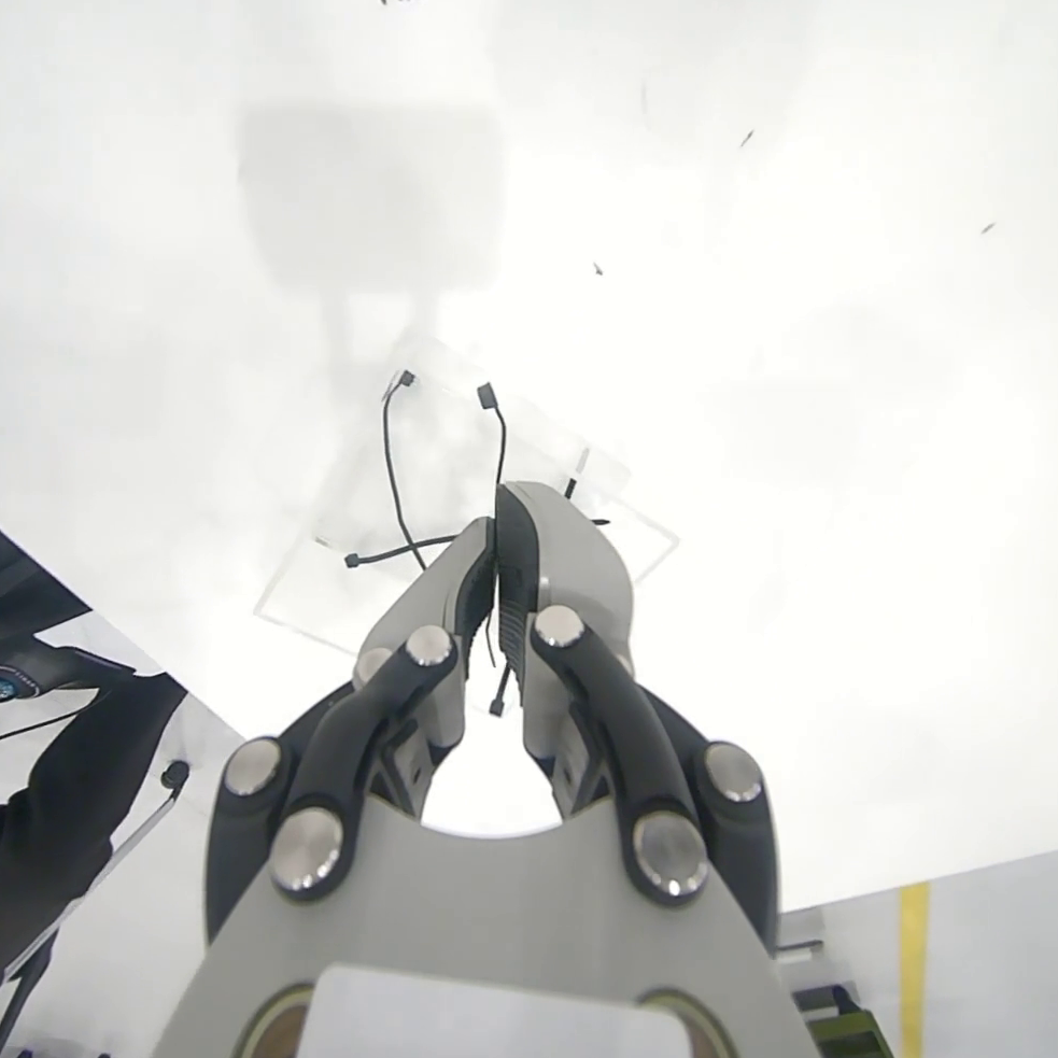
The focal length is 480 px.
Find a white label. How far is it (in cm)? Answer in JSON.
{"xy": [384, 1042], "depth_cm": 4.3}
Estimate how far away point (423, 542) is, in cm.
18.5
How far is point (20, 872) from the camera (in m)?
0.586
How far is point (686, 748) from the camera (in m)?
0.075
